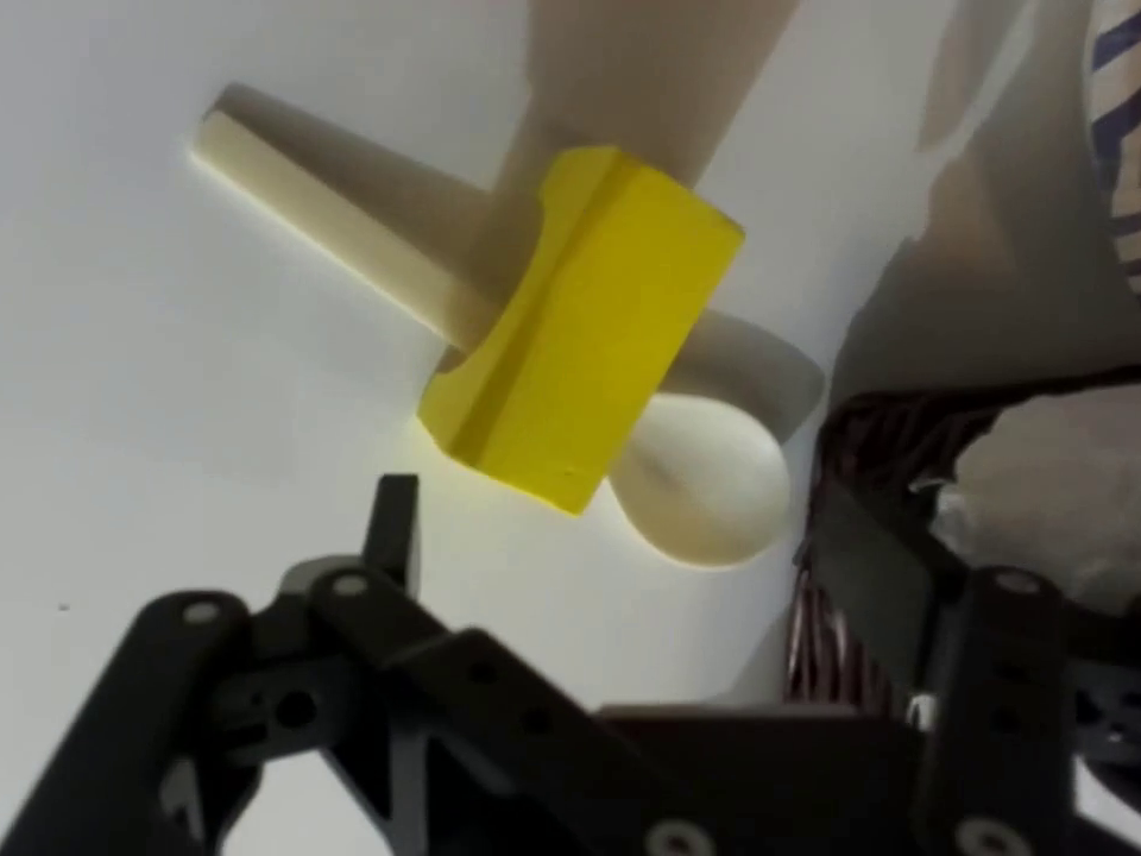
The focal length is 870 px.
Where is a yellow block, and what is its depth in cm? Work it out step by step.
Position in the image: (531, 408)
Opposite edges: (492, 477), (663, 175)
Span in pixels = sqrt((663 - 492)^2 + (477 - 175)^2) = 347 px
Real span: about 6.3 cm
Distance = focal length * real span / span in pixels = 870 * 6.3 / 347 = 15.8 cm
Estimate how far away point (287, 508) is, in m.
0.183
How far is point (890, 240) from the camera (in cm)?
20.1
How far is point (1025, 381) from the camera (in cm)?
21.8
